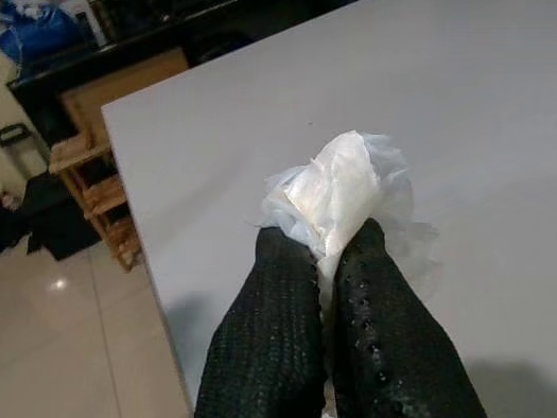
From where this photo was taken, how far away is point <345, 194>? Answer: 8.7 centimetres
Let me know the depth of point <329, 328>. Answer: 7.4 centimetres
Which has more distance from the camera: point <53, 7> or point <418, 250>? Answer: Point <53, 7>
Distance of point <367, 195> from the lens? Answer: 8.7 centimetres
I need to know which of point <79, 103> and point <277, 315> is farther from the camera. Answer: Point <79, 103>
